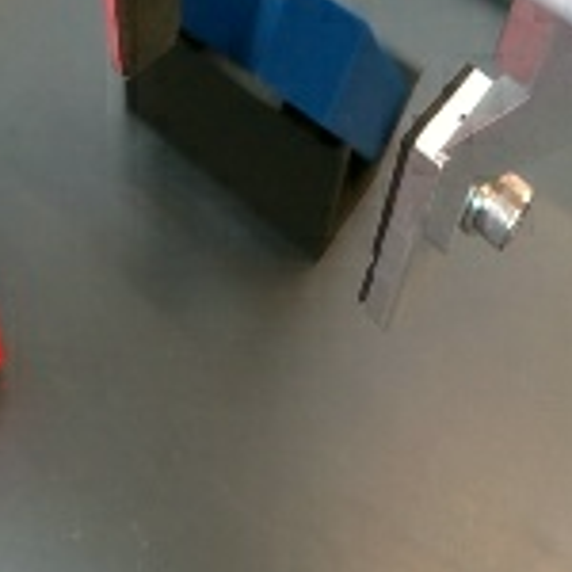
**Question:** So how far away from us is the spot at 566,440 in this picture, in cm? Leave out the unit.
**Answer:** 25.4

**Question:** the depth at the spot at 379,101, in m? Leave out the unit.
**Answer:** 0.261

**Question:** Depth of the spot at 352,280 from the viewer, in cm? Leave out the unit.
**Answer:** 27.5

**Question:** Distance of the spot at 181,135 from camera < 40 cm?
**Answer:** Yep.

